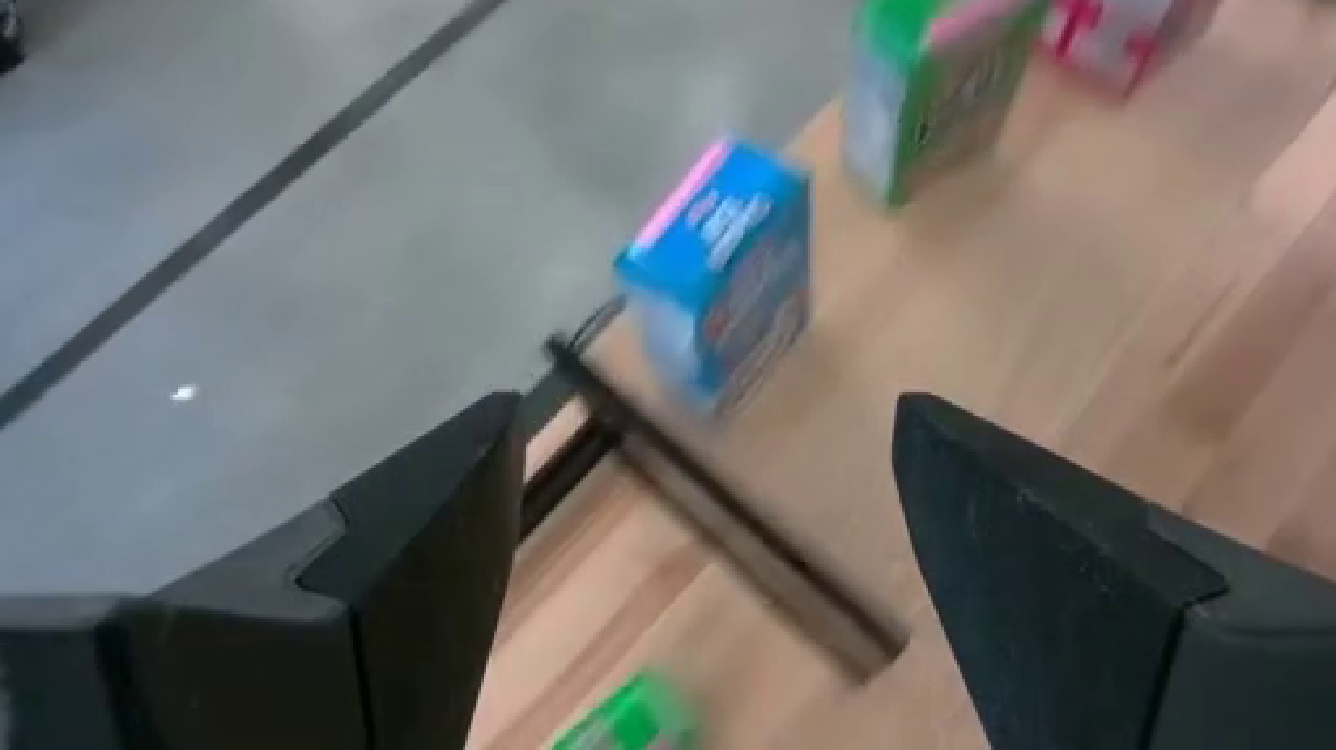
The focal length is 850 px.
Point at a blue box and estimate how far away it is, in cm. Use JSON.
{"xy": [717, 262], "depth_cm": 30.5}
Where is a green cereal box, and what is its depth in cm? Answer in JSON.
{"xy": [955, 16], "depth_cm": 34.2}
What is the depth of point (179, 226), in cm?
189.8
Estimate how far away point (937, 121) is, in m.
0.39
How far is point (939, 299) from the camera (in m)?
0.42
